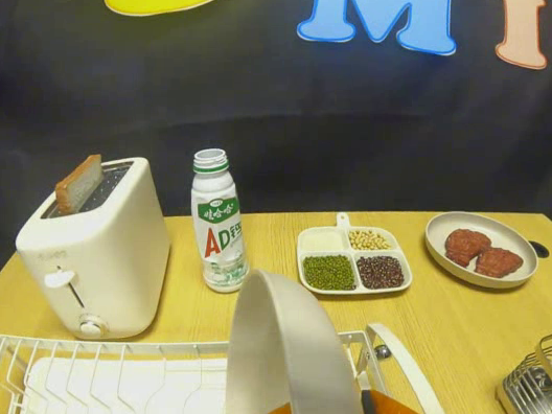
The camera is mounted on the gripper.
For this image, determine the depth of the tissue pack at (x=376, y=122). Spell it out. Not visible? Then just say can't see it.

can't see it

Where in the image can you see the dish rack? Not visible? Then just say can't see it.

(x=84, y=394)

